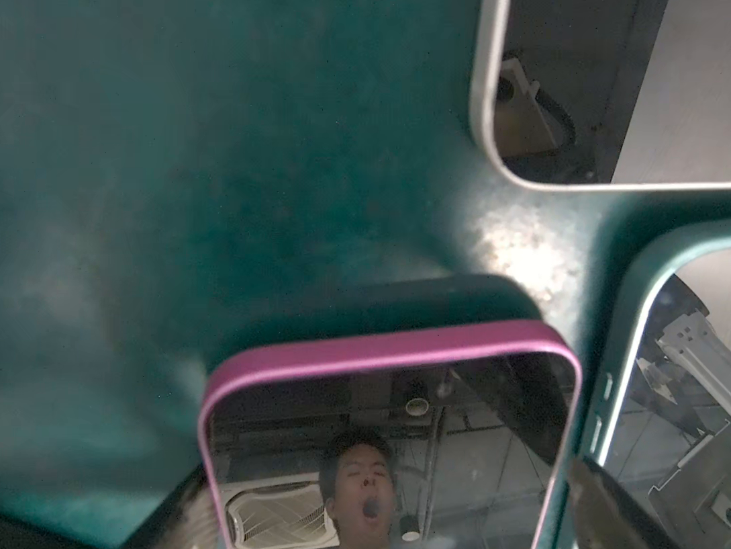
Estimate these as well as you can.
> What's the fingertip-to-target distance if the target is the purple phone at [380, 448] (m)? Return JSON.
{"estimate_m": 0.013}
